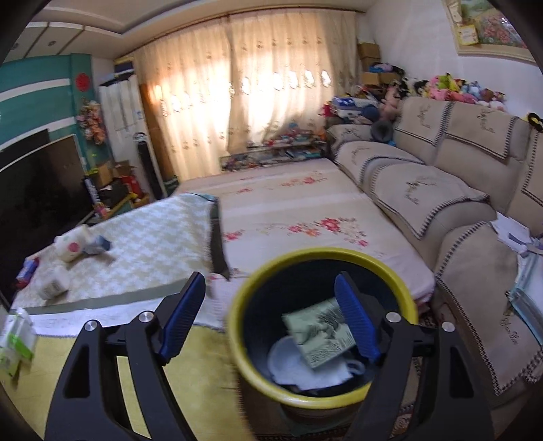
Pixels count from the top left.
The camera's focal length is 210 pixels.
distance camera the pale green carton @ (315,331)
approximately 29.5 centimetres
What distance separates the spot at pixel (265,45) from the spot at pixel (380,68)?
approximately 141.4 centimetres
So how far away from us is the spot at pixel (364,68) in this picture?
approximately 197.1 centimetres
